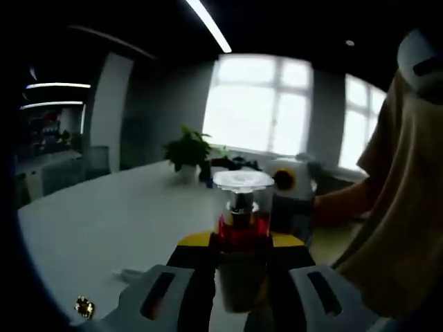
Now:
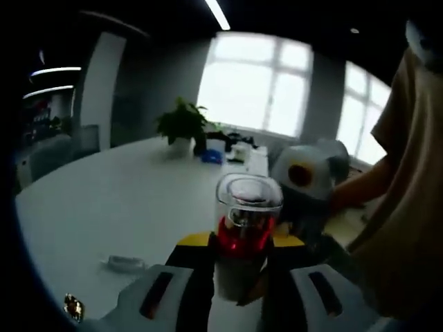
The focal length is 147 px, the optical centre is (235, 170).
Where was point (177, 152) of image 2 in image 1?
[183, 178]
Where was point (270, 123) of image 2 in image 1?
[275, 145]
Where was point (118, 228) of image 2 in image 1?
[130, 247]
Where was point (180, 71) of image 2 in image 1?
[186, 94]
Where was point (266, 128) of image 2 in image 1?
[271, 150]
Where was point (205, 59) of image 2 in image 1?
[210, 82]
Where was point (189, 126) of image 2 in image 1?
[194, 155]
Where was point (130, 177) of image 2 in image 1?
[140, 201]
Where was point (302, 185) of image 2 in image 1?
moved
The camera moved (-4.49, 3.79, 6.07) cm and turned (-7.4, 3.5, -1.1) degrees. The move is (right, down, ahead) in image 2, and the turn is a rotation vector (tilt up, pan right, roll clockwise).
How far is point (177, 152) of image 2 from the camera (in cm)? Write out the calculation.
Same point in image 1: (183, 178)
Lens distortion: small
Corrected for the turn = (183, 178) rotated by (7.4, -3.5, 1.1) degrees = (173, 158)
Disparity in y = 158 − 152 = 6 px, too small to triangulate
Depth by eye ≈ 89.7 cm
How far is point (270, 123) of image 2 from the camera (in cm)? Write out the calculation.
Same point in image 1: (275, 145)
Lens distortion: small
Corrected for the turn = (275, 145) rotated by (7.4, -3.5, 1.1) degrees = (267, 126)
Disparity in x = 267 − 270 = -3 px, too small to triangulate
Depth by eye ≈ 213.0 cm
